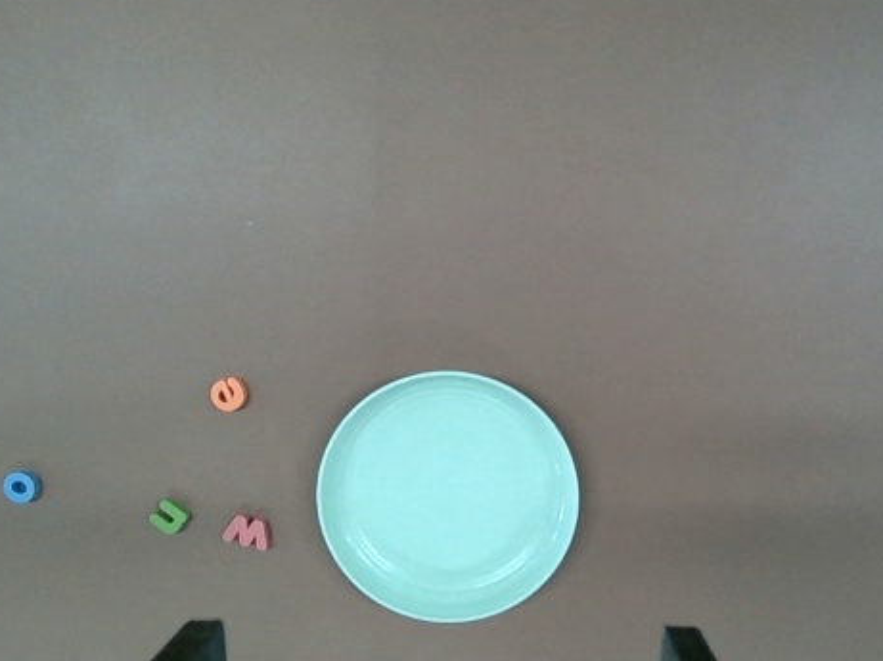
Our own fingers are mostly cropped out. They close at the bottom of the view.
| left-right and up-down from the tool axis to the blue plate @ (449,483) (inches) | 1.0 left, 3.0 down |
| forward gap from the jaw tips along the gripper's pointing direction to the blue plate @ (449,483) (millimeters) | 412 |
